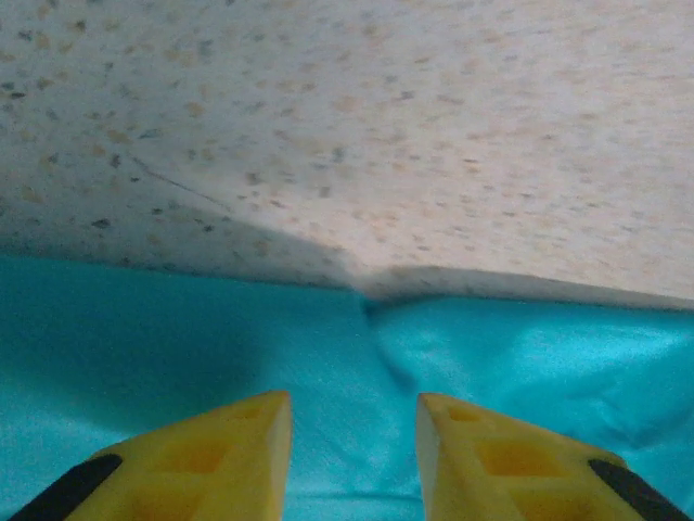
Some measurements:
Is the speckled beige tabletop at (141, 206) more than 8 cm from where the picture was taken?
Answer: Yes
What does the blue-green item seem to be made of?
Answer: It seems to be made of soft fabric.
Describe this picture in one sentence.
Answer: Two yellow gripper fingers with black parts reach over a teal cloth that lies next to a pale speckled surface.
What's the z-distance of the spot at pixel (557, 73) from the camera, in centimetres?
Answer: Approx. 15.9 cm
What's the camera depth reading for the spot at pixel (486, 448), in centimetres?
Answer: Approx. 6.9 cm
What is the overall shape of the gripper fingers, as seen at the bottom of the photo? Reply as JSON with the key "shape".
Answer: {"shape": "tapered wedge"}
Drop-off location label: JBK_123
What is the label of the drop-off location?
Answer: JBK_123
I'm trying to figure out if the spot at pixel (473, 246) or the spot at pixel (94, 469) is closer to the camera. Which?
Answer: The spot at pixel (94, 469)
